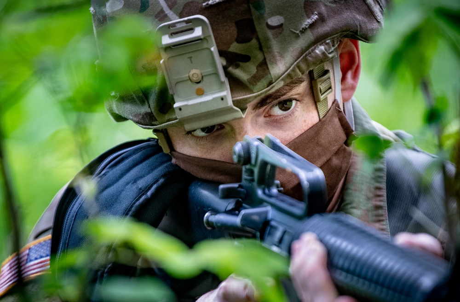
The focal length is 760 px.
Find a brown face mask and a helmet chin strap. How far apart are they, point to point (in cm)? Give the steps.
Brown face mask: at (305, 146), depth: about 55.5 cm
Helmet chin strap: at (338, 91), depth: about 59.8 cm
Gap across the image: about 5.3 cm
Depth gap = 59.8 - 55.5 = 4.3 cm
Total distance = sqrt(gap across the image^2 + depth gap^2) = sqrt(5.3^2 + 4.3^2) = 6.8 cm
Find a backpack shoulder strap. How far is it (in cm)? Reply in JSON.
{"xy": [117, 192], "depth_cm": 62.0}
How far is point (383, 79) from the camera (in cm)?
37.0
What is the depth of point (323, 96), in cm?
57.1
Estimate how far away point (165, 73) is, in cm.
54.5
